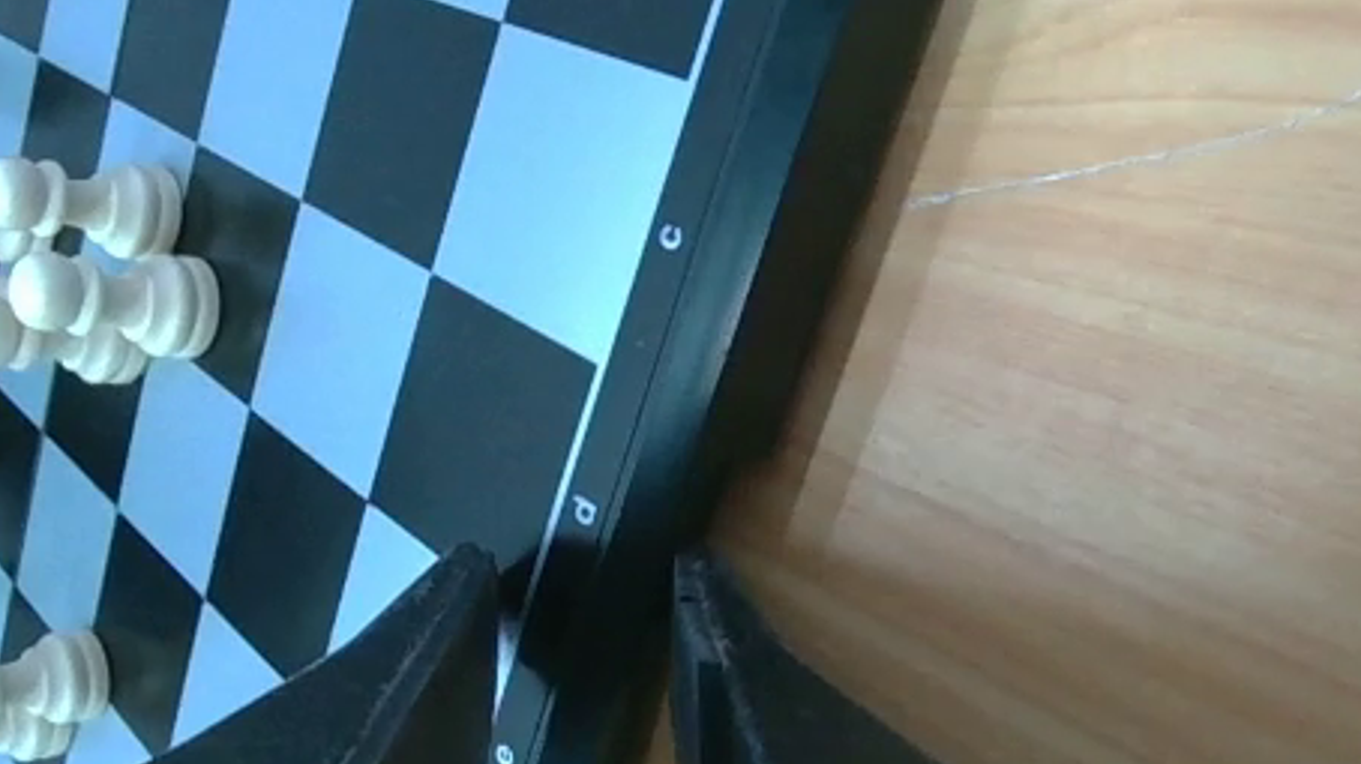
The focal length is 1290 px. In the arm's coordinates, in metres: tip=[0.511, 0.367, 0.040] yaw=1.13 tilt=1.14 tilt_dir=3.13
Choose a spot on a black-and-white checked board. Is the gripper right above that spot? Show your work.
Black-and-white checked board: pixel (403, 67)
Spot straight below the gripper: (581, 580)
Error right in the image ≈ -0.026 m
Error up in the image ≈ 0.066 m
Image right, in the arm's axes = (cos(yaw), sin(yaw)) = (cos(1.13), sin(1.13)) = (0.427, 0.904)
Image up, in the arm's axes = (-sin(yaw), cos(yaw)) = (-0.904, 0.427)
Move = error right * image right + error up * image up = -0.026 * (0.427, 0.904) + 0.066 * (-0.904, 0.427) = (-0.071, 0.005) m
Goal = tip + move = (0.511, 0.367) + (-0.071, 0.005) = (0.440, 0.372) m
Length of the move = sqrt((-0.071)^2 + 0.005^2) = 0.071 m
Lined up (within 0.02 m)? 0.071 >= 0.02, so no
